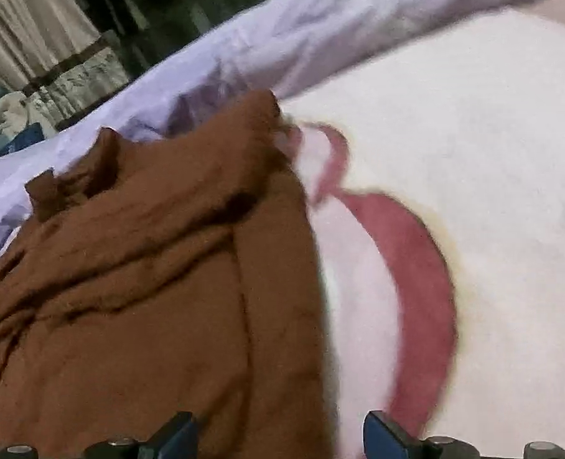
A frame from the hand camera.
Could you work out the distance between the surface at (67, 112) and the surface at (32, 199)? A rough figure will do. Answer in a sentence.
Measured point to point, the surface at (67, 112) and the surface at (32, 199) are 2.10 meters apart.
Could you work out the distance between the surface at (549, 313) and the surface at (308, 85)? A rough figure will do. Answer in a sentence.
Measured point to point, the surface at (549, 313) and the surface at (308, 85) are 0.47 meters apart.
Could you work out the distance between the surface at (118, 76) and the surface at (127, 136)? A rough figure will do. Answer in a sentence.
Measured point to point, the surface at (118, 76) and the surface at (127, 136) are 2.08 meters apart.
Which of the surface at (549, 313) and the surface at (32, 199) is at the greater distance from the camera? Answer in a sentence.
Between the surface at (32, 199) and the surface at (549, 313), the one that lies farther from the camera is the surface at (32, 199).
